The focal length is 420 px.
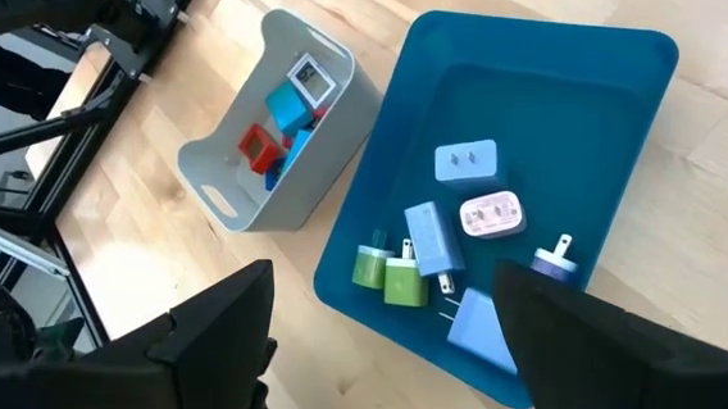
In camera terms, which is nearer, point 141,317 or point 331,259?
point 331,259

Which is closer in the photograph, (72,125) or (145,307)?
(145,307)

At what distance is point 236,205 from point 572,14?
35.3 cm

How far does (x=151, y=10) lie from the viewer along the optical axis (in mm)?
584

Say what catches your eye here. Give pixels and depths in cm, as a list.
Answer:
- grey bin (313,171): 38.2 cm
- teal tray (544,36): 31.5 cm

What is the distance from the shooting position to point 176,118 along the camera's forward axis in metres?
0.563

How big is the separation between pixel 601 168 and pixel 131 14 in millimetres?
598

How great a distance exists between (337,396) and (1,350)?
25.6 centimetres

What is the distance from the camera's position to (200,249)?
1.631ft

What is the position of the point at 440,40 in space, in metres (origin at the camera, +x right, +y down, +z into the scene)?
(0.065, -0.141, 0.361)

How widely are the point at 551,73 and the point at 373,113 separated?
15.4cm

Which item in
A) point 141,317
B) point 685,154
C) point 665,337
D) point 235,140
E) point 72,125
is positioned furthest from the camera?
point 72,125

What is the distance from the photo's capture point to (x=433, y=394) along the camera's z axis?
340mm

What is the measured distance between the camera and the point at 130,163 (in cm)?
59.4

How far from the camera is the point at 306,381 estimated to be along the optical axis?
0.397m

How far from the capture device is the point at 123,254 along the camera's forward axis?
0.564 meters

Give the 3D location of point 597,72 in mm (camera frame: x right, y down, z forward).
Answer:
(178, -101, 323)

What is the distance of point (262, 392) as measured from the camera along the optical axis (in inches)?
12.30
